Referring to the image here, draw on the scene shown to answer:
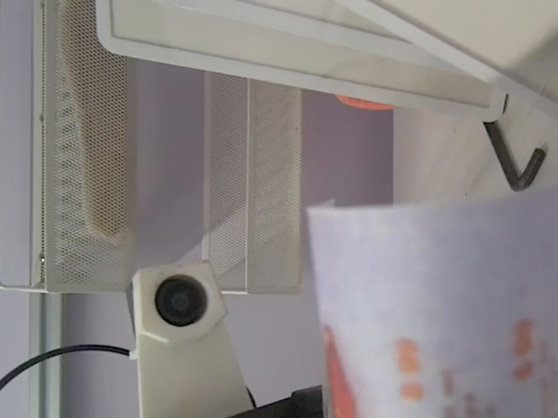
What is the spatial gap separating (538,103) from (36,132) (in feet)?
1.977

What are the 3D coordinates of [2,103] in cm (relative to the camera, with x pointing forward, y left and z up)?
(73.0, 27.9, 9.6)

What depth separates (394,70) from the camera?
44.3 cm

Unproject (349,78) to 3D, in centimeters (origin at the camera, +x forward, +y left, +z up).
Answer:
(45.2, -5.9, 9.5)

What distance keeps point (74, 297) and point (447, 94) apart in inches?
18.95

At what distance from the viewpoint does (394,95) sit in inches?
17.57

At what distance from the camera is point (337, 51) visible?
0.447 meters

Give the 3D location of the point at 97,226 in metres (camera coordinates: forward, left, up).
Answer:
(0.593, 0.159, -0.021)

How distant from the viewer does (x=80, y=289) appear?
1.894ft

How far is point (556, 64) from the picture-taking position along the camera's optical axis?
0.662 ft

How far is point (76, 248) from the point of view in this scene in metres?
0.588

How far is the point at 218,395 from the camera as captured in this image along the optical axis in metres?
0.255

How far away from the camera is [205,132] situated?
0.727m

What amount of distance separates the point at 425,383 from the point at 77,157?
57.4 cm

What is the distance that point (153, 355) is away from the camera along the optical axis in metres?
0.254
